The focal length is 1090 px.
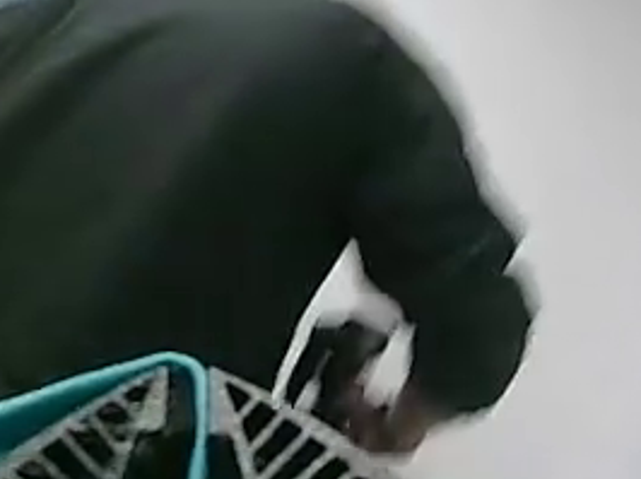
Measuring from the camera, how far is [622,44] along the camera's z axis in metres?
1.645

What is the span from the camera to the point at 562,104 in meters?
1.639

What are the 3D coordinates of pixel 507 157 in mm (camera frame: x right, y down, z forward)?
(275, -122, 1634)

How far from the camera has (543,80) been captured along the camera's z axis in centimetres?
165.0

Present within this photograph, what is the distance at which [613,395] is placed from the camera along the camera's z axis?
1.552 m

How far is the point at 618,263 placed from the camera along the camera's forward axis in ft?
5.202

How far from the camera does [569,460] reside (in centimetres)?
154.3

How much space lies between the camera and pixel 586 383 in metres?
1.559

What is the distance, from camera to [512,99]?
5.414 feet

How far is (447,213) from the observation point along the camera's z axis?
80.7 cm
